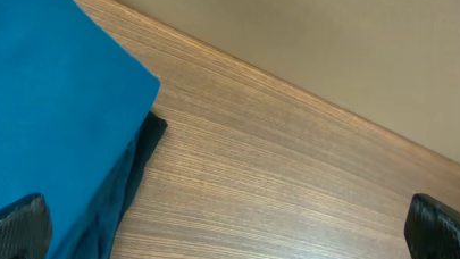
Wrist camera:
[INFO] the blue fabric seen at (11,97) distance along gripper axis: 12.3 centimetres
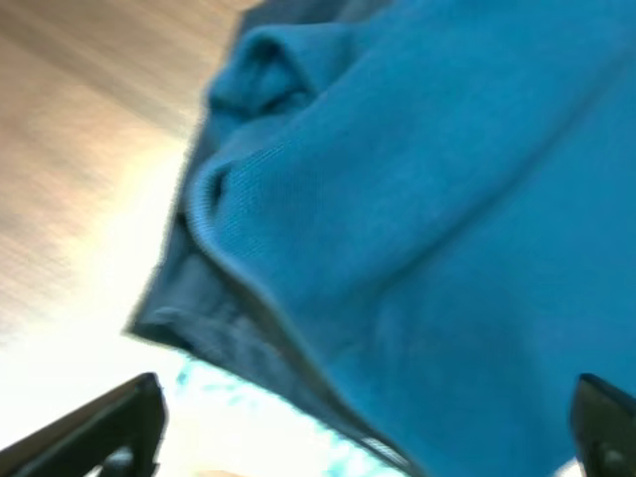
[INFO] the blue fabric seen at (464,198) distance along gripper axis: 9.0 centimetres
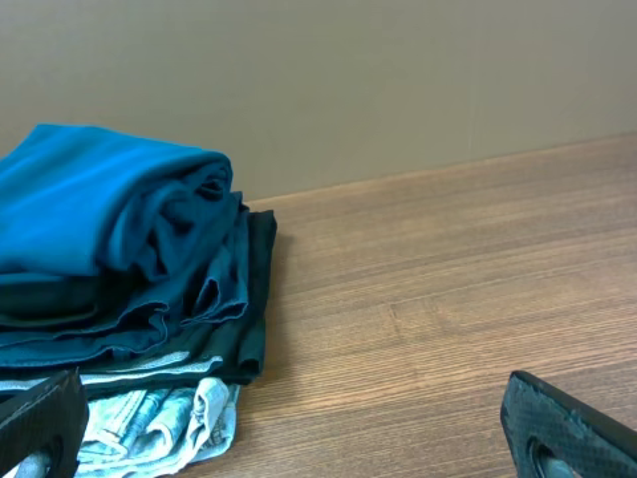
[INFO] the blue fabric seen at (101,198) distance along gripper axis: 20.5 centimetres
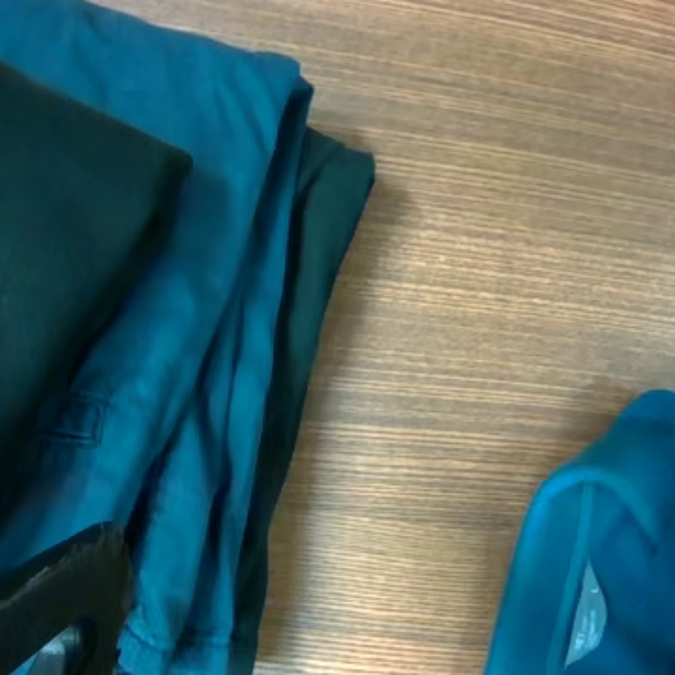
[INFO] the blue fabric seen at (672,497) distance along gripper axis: 13.7 centimetres
